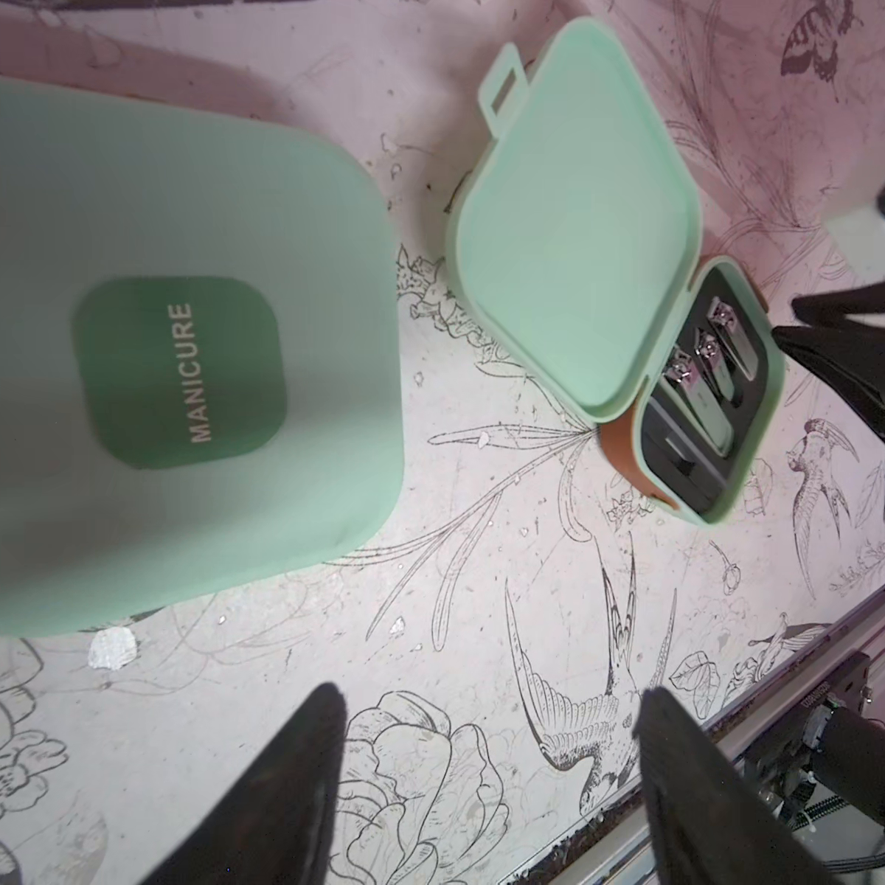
Q: How should I move — left/right, up/down — so the gripper aims at the lid seen at 576,219?
A: 30 mm right, 72 mm up
Q: tool tip to the mint-green case seen at 104,278, in tool frame
A: 83 mm left, 68 mm up, 45 mm forward
Q: Which side of the fingers is the dark green label on, and how far over?
A: 74 mm left
